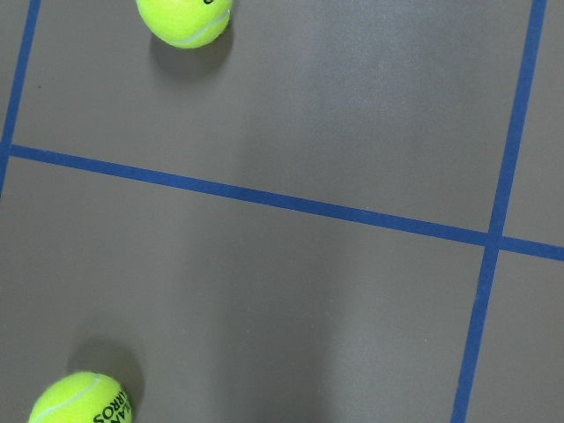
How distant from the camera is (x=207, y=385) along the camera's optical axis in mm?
326

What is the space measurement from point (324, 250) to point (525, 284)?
0.489 feet

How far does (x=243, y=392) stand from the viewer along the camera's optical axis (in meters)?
0.32

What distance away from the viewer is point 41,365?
0.34 meters

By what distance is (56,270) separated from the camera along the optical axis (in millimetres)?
343

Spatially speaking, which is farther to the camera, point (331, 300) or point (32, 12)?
point (32, 12)

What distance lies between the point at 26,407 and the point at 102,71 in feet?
0.96

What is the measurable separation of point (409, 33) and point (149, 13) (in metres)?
0.19

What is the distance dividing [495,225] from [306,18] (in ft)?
0.71

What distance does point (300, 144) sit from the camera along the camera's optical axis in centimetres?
32.1

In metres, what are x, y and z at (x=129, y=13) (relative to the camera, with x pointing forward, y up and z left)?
(0.341, 0.165, 0.129)

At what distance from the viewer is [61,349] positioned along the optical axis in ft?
1.12

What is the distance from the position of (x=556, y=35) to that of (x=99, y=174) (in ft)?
1.22

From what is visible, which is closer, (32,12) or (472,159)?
(472,159)

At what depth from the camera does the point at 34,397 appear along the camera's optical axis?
34.3 centimetres

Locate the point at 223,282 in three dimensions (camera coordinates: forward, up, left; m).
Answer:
(0.326, -0.058, 0.047)

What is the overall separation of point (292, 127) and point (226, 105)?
0.06 m

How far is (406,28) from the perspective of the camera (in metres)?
0.31

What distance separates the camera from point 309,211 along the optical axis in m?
0.32

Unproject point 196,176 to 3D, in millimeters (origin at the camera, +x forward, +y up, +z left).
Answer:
(330, 27, 70)
